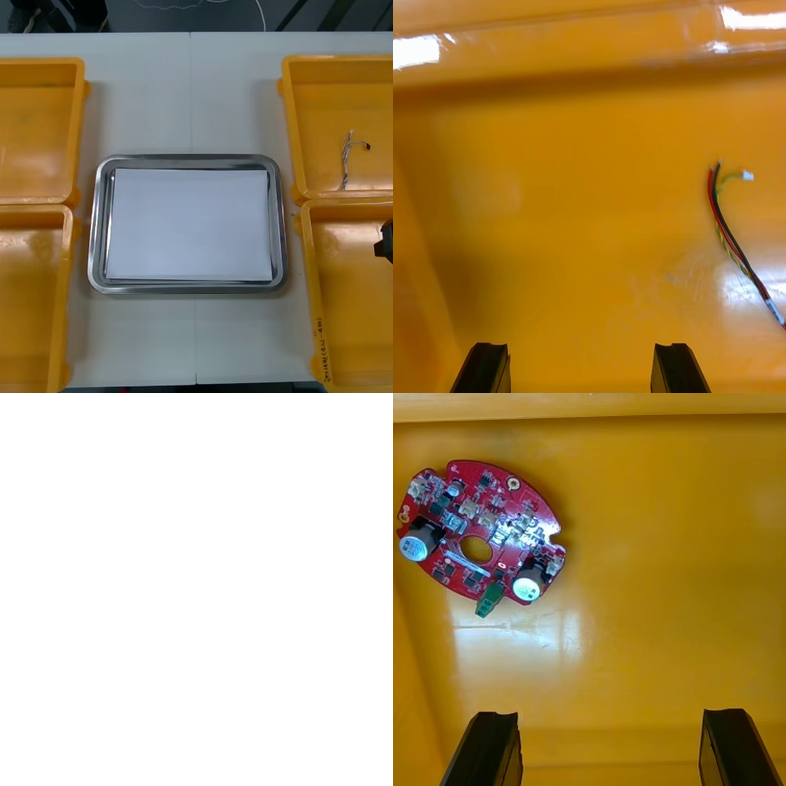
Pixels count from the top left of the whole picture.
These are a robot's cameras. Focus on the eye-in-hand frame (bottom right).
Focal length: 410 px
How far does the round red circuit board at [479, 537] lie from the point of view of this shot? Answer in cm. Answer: 22.4 cm
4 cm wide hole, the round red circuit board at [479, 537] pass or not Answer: Nope
